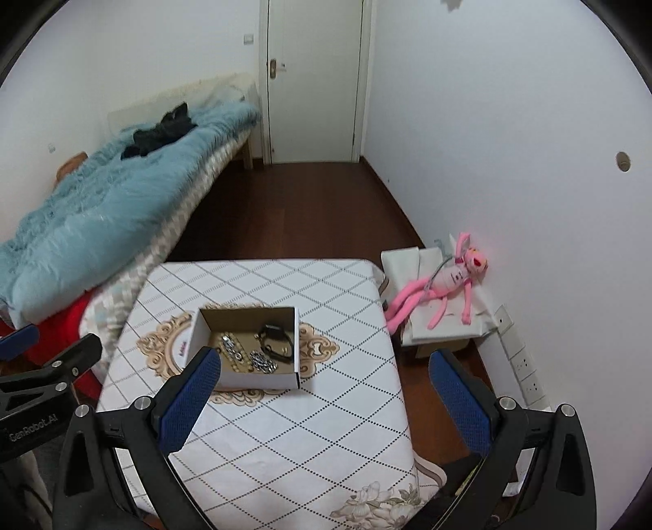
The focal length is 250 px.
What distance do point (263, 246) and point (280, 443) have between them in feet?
3.680

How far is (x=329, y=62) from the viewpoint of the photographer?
5.037ft

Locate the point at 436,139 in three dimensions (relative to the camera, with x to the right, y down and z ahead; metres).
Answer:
(0.516, -0.632, 0.945)

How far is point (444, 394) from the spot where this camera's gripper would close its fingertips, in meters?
0.065

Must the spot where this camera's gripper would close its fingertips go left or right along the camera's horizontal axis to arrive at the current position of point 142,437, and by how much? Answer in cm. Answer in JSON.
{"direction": "left", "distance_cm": 5.3}

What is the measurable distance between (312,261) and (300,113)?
6.261 ft

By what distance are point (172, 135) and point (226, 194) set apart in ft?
2.206

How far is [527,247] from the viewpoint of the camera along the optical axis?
0.544m

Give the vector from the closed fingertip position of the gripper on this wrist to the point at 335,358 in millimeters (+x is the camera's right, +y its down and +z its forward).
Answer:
(19, 104, 286)

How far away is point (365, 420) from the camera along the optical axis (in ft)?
1.108

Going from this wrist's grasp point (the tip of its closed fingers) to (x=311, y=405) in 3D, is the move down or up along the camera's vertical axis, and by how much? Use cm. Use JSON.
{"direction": "down", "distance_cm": 16.4}

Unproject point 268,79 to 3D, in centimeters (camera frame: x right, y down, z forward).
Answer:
(-46.6, -165.6, 158.8)

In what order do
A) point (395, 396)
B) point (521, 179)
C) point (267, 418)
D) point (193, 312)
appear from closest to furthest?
point (267, 418)
point (395, 396)
point (193, 312)
point (521, 179)

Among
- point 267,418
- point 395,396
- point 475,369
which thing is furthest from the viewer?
point 475,369

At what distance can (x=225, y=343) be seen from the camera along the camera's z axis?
417mm

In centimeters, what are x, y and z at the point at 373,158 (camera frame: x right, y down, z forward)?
(41.8, -99.6, 192.9)

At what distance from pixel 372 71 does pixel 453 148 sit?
1.358 metres

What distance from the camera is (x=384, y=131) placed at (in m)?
1.571

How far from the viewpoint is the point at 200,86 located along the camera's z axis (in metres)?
1.427

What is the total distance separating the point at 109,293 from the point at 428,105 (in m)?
1.439

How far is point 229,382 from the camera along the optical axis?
344 millimetres

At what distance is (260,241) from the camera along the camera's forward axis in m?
1.340

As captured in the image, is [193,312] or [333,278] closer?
[193,312]

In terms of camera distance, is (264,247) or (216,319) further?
(264,247)

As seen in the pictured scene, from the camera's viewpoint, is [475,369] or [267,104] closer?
[475,369]

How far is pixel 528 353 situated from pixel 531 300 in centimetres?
16.0

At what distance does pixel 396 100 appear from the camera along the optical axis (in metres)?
1.266
